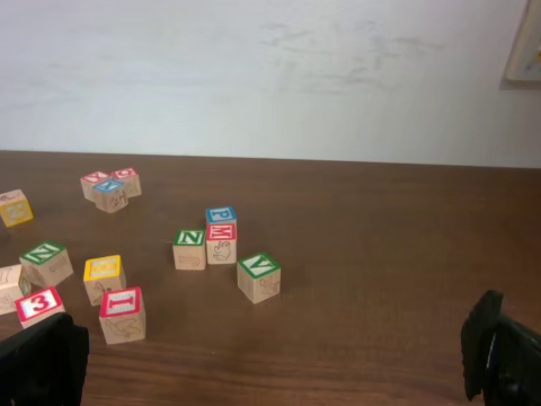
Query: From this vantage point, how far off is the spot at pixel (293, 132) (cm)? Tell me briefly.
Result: The depth of the spot at pixel (293, 132) is 60.4 cm.
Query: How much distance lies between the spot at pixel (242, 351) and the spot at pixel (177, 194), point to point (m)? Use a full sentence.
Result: The spot at pixel (242, 351) and the spot at pixel (177, 194) sit about 0.275 m from each other.
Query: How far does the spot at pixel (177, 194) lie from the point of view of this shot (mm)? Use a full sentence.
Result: The spot at pixel (177, 194) is at a depth of 507 mm.
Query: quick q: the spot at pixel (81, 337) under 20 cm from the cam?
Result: Yes.
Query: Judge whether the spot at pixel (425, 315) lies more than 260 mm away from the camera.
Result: Yes.
